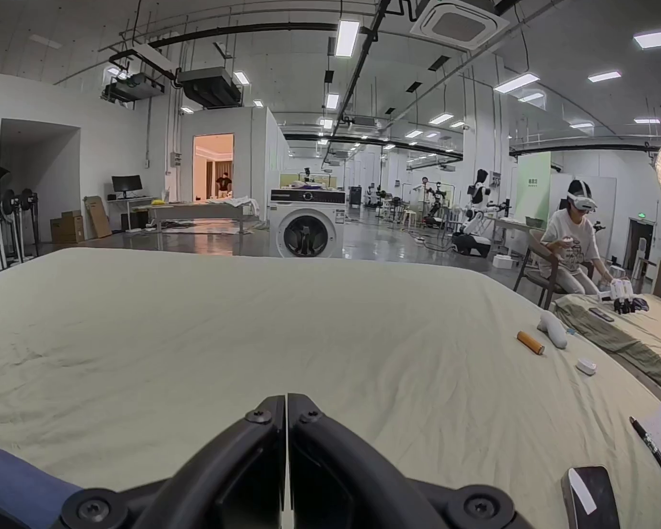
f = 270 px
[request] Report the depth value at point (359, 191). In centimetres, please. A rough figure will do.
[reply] I'd estimate 774 centimetres.
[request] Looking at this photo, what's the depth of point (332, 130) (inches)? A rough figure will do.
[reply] Roughly 304 inches.
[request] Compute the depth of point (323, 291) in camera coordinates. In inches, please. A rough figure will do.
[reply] About 27 inches from the camera.
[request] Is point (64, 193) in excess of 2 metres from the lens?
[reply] Yep.
